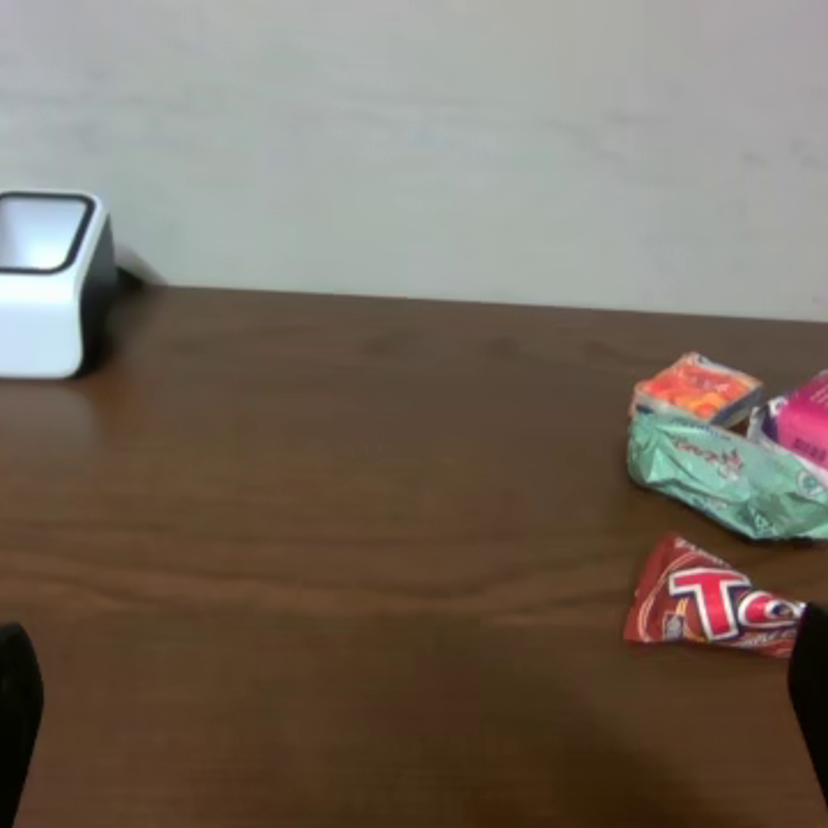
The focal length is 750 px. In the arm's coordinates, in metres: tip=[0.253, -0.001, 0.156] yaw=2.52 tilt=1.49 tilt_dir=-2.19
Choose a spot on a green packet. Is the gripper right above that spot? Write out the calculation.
Green packet: pixel (746, 484)
Where the gripper would land: below the picture
Error right in the picture ≈ 0.182 m
Error up in the picture ≈ 0.249 m
Picture right, in the arm's axes = (cos(yaw), sin(yaw)) = (cos(2.52), sin(2.52)) = (-0.813, 0.582)
Picture up, in the arm's axes = (-sin(yaw), cos(yaw)) = (-0.582, -0.813)
Move = error right · picture right + error up · picture up = 0.182 · (-0.813, 0.582) + 0.249 · (-0.582, -0.813) = (-0.293, -0.097) m
Target = tip + move = (0.253, -0.001) + (-0.293, -0.097) = (-0.040, -0.098) m
Length of the move = √((-0.293)² + (-0.097)²) = 0.309 m
Lined up (within 0.02 m)? 0.309 ≥ 0.02, so no
